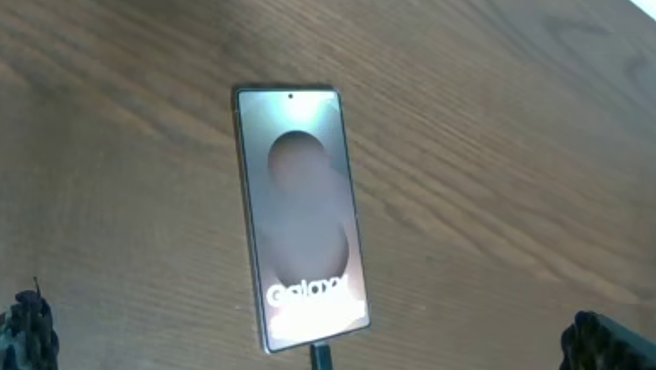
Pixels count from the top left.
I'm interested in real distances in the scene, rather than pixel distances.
The distance separating the point at (182, 341) and the point at (541, 214) is roughly 330 millimetres.
Looking through the camera, the point at (295, 260) is about 349 millimetres away.
The distance between the lens and the point at (541, 214) is 492 millimetres.
Of the point at (517, 177) and the point at (212, 279), the one nearer the lens is the point at (212, 279).
From where the picture was taken, the point at (9, 355) is about 82 millimetres away.
Depth comparison of the point at (589, 48) and the point at (182, 341): the farther is the point at (589, 48).
